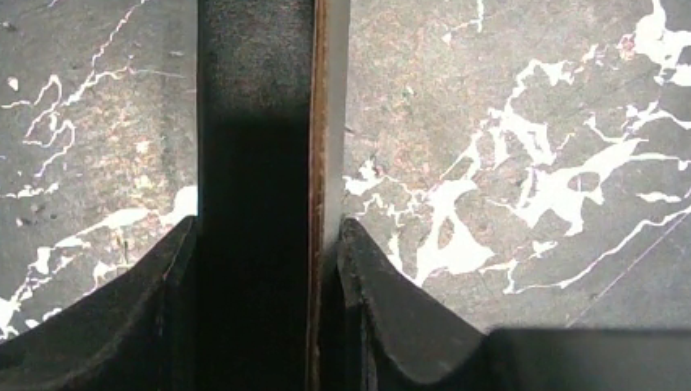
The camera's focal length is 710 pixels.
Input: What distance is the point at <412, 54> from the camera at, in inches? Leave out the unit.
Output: 7.8
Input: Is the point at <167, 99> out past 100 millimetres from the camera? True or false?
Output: true
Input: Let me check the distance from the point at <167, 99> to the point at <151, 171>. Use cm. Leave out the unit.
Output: 2.1
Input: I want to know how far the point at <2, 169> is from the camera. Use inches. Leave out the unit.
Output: 7.7
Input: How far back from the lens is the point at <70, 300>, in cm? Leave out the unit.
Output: 20.4
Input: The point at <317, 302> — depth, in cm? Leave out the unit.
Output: 11.7
